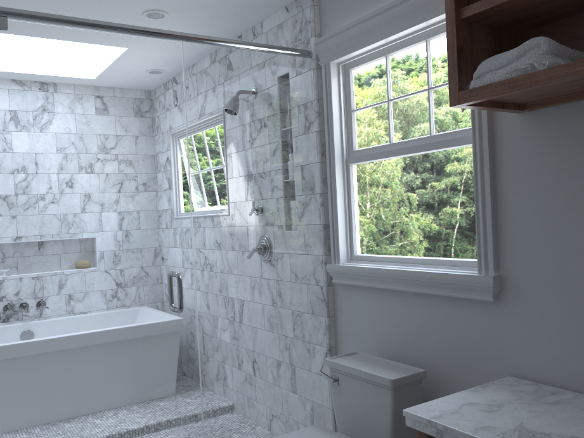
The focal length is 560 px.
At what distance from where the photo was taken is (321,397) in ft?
17.4

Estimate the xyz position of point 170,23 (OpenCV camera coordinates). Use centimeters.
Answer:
(-71, -114, 329)

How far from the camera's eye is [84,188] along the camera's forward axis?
6.51 m

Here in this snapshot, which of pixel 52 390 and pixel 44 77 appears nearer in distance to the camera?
pixel 52 390

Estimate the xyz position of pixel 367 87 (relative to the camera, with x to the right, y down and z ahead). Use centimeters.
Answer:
(207, -361, 1548)

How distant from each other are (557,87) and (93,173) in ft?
19.3

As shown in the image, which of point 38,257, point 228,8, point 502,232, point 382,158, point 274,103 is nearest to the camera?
point 502,232

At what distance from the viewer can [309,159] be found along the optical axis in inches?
249

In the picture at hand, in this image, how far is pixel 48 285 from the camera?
5.85m

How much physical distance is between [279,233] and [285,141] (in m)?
1.21

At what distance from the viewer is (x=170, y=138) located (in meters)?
7.08

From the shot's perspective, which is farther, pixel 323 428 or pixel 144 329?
pixel 144 329

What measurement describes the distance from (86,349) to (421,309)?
3701mm

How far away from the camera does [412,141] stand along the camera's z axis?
2.52m

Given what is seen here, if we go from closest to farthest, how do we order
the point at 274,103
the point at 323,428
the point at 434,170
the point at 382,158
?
the point at 323,428
the point at 382,158
the point at 274,103
the point at 434,170

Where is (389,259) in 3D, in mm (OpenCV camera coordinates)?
(455, 190, 2636)

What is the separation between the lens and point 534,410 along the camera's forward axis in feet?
5.57

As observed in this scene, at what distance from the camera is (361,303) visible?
2755 millimetres

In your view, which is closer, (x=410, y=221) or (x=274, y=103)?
(x=274, y=103)

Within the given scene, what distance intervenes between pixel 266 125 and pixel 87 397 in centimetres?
346

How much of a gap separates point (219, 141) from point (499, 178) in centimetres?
507

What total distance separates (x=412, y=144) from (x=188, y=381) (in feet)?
13.9

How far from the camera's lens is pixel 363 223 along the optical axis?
1484 cm
